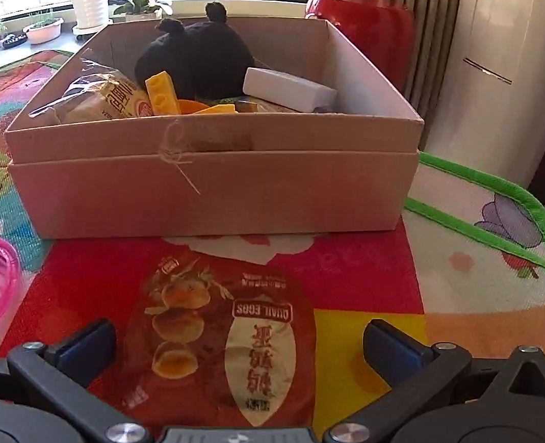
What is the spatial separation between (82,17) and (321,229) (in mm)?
2927

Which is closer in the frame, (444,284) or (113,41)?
(444,284)

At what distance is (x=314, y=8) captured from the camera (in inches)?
29.88

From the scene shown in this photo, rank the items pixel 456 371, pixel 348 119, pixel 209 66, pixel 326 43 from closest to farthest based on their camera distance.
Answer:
pixel 456 371, pixel 348 119, pixel 209 66, pixel 326 43

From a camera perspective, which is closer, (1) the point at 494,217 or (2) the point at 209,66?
(1) the point at 494,217

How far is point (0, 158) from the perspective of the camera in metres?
0.243

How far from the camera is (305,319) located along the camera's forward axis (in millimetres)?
148

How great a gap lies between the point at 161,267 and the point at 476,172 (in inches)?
8.84

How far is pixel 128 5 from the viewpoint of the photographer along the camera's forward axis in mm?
2256

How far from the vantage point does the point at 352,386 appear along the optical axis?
141 mm

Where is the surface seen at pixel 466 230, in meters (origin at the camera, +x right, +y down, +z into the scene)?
(0.119, 0.005, 0.212)

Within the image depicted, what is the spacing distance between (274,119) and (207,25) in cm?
15.1

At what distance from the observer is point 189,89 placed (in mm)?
258

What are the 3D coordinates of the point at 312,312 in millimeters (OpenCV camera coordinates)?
(17, 37, 154)

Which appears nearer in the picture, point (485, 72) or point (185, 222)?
point (185, 222)

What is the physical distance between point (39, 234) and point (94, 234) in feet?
0.112

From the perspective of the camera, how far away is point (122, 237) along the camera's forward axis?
7.54 inches

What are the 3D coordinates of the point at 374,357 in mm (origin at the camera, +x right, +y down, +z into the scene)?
(35, 45, 119)

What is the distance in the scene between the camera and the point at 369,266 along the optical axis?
0.190 m

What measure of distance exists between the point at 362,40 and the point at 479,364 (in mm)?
792

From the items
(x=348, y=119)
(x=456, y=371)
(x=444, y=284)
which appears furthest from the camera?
(x=444, y=284)

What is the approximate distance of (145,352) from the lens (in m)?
0.129

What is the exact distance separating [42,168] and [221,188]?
8.7cm
